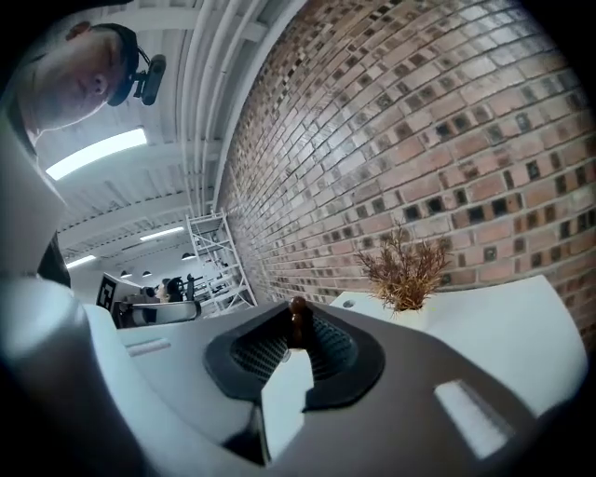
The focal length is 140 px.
The depth at pixel [231, 147] is 1.38 meters.
Pixel [188, 166] sits 1.68 meters from the camera.
The 3D distance between pixel [329, 223] and pixel [370, 149] comes to 0.35 meters.
Depth comparison of pixel [329, 223] and pixel [370, 149]: the farther is pixel [329, 223].
Taking depth into account, pixel [231, 147] and pixel [188, 166] are 0.92 meters apart.
Ranking pixel [317, 124] and pixel [219, 185] by depth, the farther comes out as pixel [219, 185].
The distance from pixel [209, 171] to pixel [219, 185] is 0.57 meters.
